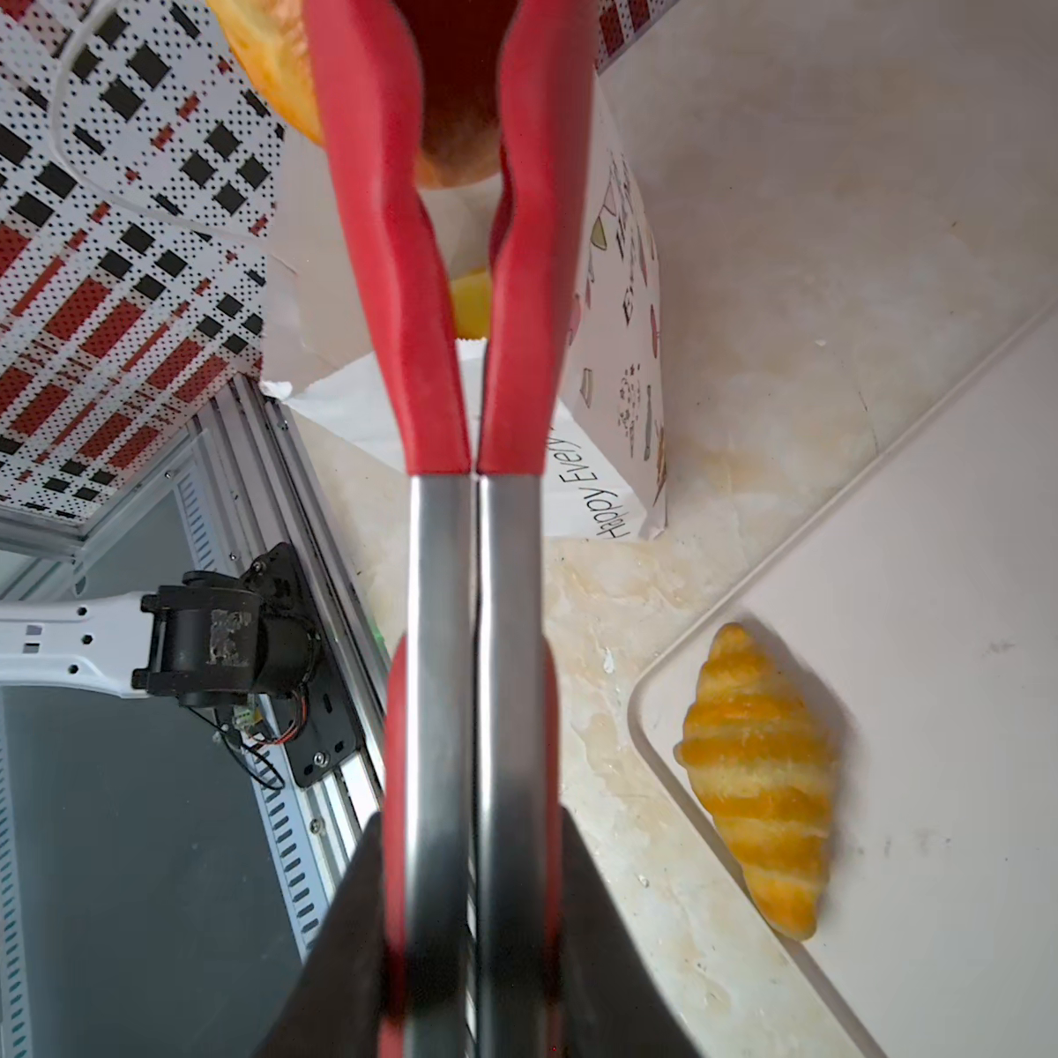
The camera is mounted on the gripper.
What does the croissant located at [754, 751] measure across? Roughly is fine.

3 inches.

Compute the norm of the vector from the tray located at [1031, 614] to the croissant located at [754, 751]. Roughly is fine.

6 inches.

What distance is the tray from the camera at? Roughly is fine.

13 inches.

